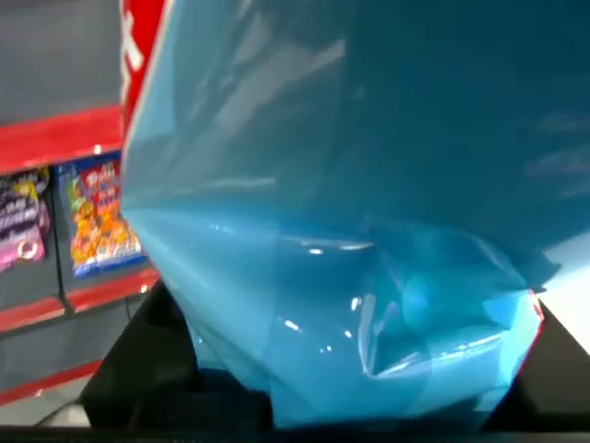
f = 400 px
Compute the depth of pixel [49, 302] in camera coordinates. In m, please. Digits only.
0.694

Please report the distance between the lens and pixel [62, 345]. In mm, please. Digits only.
986

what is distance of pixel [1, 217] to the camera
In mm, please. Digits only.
720

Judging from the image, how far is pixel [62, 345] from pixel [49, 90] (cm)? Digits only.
84.6

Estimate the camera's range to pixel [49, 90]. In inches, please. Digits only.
13.8

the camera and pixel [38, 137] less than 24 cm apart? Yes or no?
No

